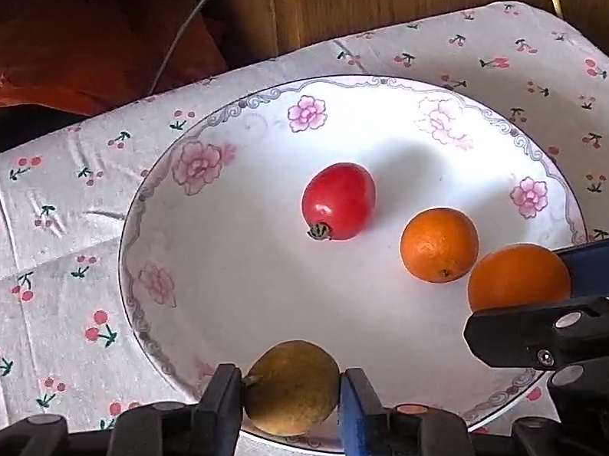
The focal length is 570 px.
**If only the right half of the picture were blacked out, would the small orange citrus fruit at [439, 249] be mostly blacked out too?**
yes

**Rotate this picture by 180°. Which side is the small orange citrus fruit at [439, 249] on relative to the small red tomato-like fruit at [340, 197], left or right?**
left

